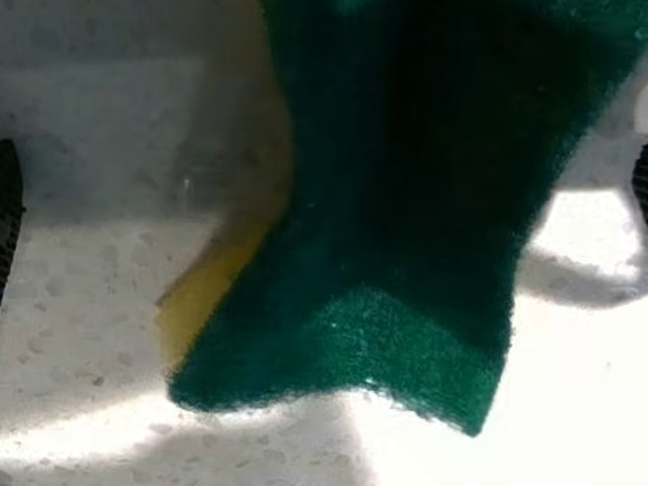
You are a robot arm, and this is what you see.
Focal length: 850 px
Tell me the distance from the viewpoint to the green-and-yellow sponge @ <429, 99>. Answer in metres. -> 0.114 metres
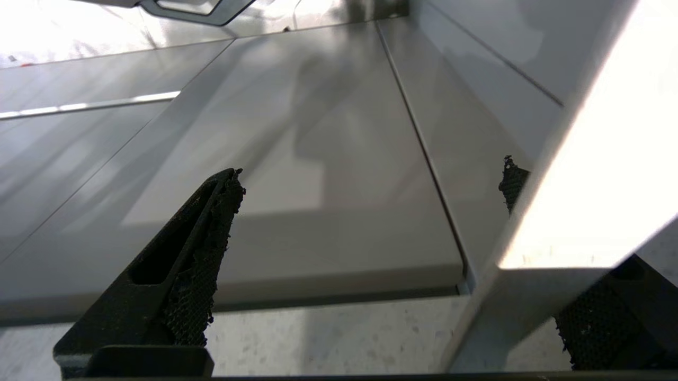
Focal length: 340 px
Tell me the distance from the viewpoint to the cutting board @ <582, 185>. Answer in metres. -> 0.055 metres
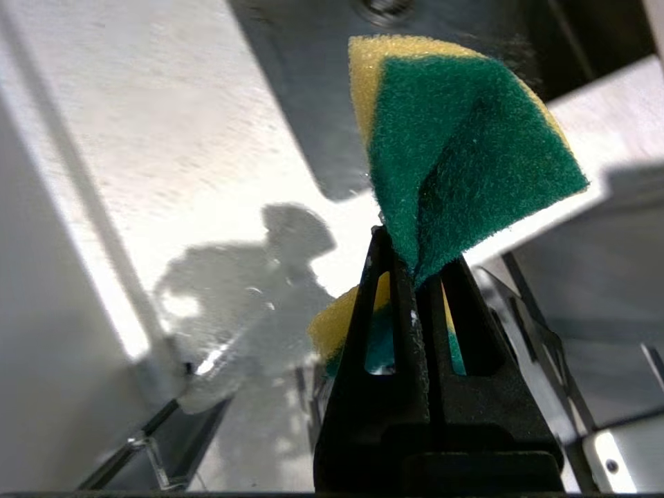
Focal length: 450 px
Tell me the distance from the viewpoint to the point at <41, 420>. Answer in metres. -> 0.205 metres
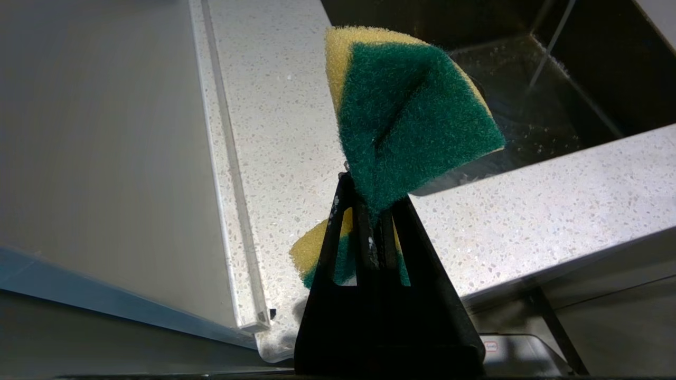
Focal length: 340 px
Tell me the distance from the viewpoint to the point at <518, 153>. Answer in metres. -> 0.637 metres
